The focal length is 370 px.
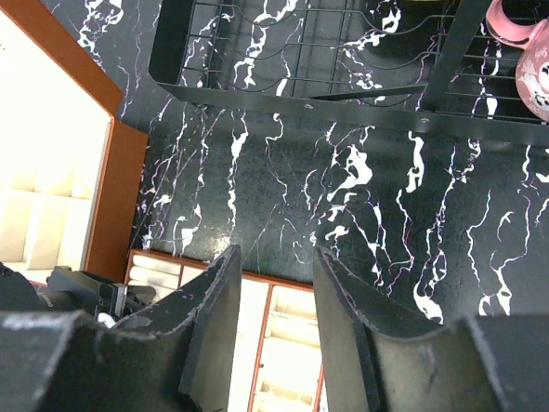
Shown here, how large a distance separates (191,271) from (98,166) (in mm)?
134

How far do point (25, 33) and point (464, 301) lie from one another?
407 mm

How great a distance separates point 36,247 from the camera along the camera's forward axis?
1.291ft

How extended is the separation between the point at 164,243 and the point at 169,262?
0.111 ft

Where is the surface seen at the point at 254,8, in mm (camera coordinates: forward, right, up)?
(394, -21, 214)

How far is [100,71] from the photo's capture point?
1.074 feet

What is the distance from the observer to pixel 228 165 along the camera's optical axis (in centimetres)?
38.3

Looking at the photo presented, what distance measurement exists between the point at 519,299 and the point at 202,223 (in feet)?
0.993

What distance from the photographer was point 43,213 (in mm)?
396

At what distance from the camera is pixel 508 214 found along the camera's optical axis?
31.3cm

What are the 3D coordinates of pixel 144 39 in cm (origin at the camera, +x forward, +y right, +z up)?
(42.5, -15.2, 19.5)

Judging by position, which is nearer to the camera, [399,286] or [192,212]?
[399,286]

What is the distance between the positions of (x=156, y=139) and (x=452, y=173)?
30.8cm

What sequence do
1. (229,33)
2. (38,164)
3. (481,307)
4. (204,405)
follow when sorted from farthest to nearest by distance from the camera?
(38,164) → (229,33) → (481,307) → (204,405)

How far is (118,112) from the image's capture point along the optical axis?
16.66 inches

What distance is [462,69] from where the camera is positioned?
33.3 centimetres

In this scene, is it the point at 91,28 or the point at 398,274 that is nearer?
the point at 398,274

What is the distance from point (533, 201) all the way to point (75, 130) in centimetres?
46.9

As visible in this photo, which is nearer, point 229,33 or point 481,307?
point 481,307

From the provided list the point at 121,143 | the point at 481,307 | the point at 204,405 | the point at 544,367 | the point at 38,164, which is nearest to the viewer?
the point at 544,367

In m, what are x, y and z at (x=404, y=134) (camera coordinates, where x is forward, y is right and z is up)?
(0.341, 0.123, 0.068)

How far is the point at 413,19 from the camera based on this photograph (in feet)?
1.145

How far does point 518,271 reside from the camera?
30.6 cm
